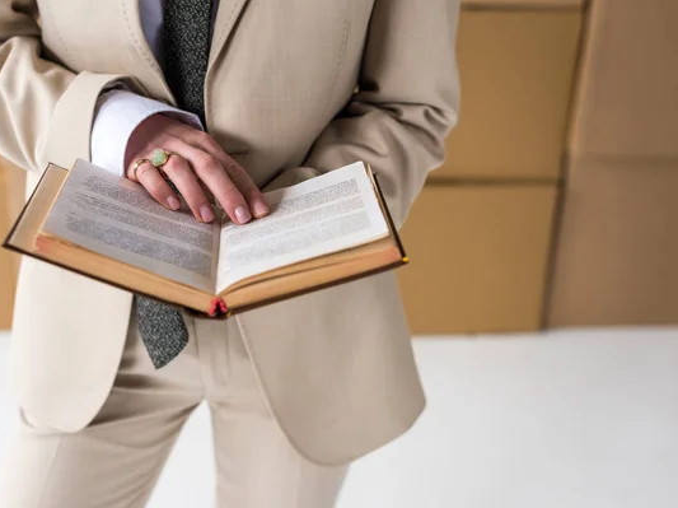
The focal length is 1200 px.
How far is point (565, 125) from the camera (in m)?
1.954
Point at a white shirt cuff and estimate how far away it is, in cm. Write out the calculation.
Pixel: (124, 124)
Edge pixels: (90, 145), (164, 103)
Size in the image = √((164 - 90)² + (145 - 103)²) = 85 px
Actual size ≈ 7.0 cm
Distance = focal length × actual size / size in the image = 1200 × 7.0 / 85 = 98.8 cm
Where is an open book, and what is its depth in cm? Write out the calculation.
Pixel: (214, 251)
Edge pixels: (8, 236), (401, 247)
Size in the image = √((401 - 8)² + (247 - 236)²) = 393 px
Actual size ≈ 28.7 cm
Distance = focal length × actual size / size in the image = 1200 × 28.7 / 393 = 87.6 cm
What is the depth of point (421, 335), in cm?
214.0
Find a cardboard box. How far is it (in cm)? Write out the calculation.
Pixel: (513, 94)
Edge pixels: (494, 177), (532, 12)
Size in the image = √((532 - 494)² + (177 - 12)²) = 169 px
Actual size ≈ 27.0 cm
Distance = focal length × actual size / size in the image = 1200 × 27.0 / 169 = 191.7 cm
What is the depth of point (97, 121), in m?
0.999
